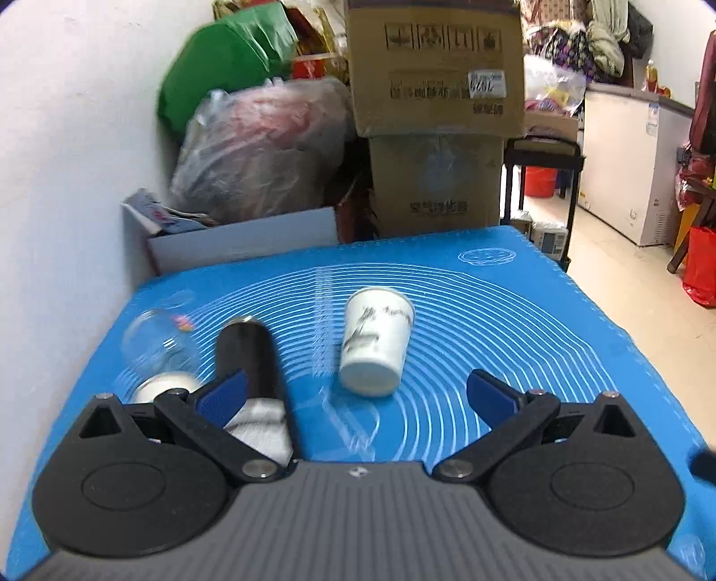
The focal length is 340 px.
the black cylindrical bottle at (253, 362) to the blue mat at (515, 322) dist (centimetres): 27.7
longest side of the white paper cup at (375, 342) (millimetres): 102
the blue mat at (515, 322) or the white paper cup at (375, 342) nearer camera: white paper cup
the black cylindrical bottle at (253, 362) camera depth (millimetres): 252
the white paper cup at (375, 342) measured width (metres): 0.056
